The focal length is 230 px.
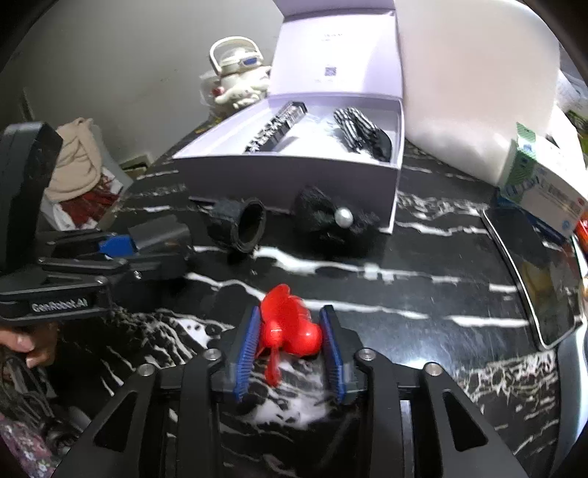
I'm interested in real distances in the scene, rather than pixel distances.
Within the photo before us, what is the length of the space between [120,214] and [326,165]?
1.041 feet

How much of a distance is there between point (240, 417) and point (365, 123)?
0.307m

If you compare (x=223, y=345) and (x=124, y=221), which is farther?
(x=124, y=221)

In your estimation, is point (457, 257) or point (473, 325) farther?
point (457, 257)

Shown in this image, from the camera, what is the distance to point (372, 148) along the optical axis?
0.777 ft

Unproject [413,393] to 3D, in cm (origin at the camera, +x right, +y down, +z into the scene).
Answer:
(4.5, 5.2, 6.2)

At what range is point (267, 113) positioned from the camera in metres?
0.338

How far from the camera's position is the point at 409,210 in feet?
0.593

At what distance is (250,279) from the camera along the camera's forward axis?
0.533ft

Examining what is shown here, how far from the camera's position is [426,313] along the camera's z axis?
121 millimetres

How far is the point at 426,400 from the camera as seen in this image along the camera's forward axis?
51 mm

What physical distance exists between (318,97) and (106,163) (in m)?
0.912

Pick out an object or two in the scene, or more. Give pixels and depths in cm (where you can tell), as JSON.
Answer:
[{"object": "medicine carton", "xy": [544, 183]}, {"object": "small red propeller", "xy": [290, 335], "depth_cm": 9.9}, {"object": "dark phone", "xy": [533, 272]}]

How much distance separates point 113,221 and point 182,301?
0.773 ft

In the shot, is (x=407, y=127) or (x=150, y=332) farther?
(x=407, y=127)

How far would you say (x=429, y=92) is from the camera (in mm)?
194

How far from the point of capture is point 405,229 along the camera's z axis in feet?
0.550

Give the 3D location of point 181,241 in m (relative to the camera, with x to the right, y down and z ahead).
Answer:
(-0.079, -0.007, 0.153)
